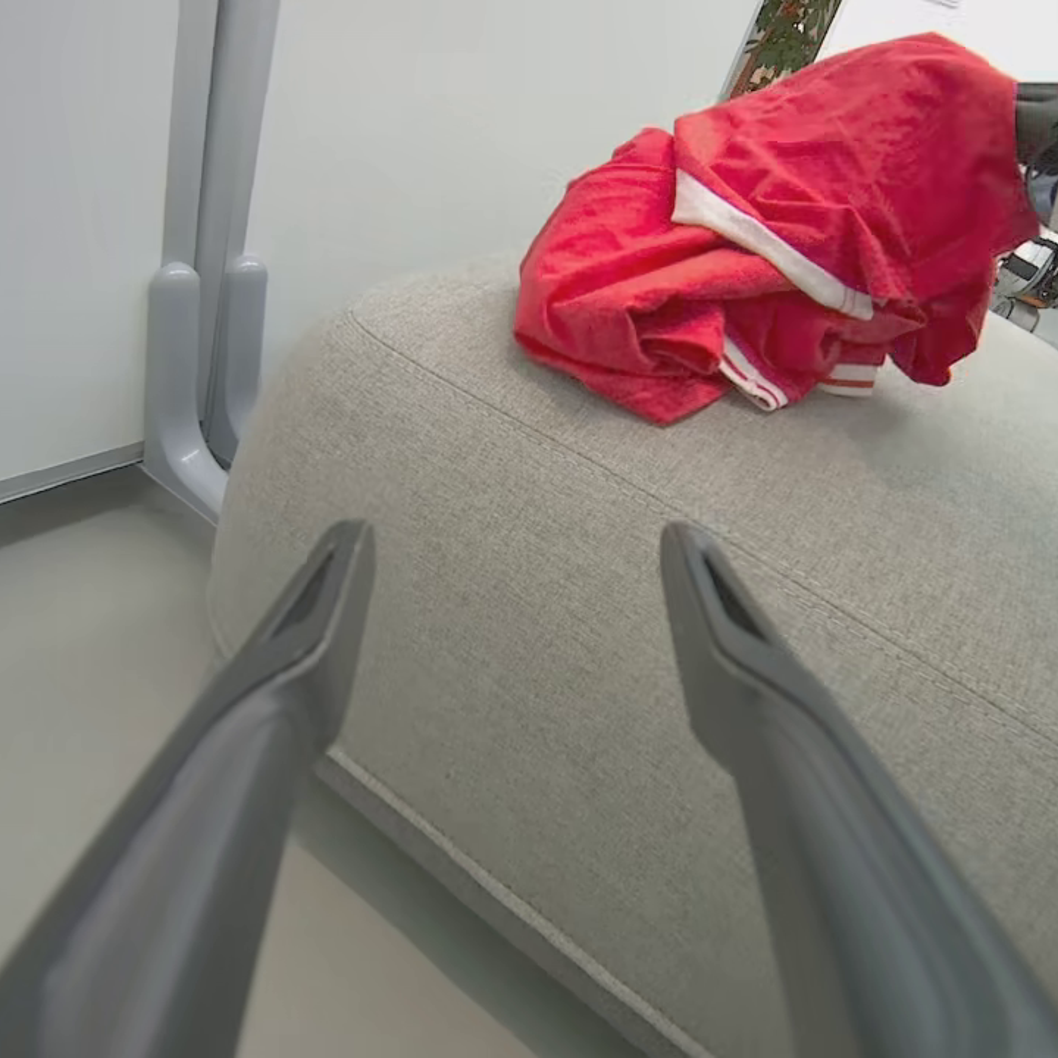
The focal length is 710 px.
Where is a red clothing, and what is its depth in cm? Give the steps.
Pixel: (766, 259)
Edge pixels: (522, 279), (1023, 194)
Size in pixels = √((1023 − 522)² + (279 − 194)²) = 508 px
Physical size ≈ 20.8 cm
Distance = focal length × physical size / size in pixels = 710 × 20.8 / 508 = 29.1 cm
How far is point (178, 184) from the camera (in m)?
0.529
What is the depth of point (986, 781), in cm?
24.8
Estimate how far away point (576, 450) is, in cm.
30.8
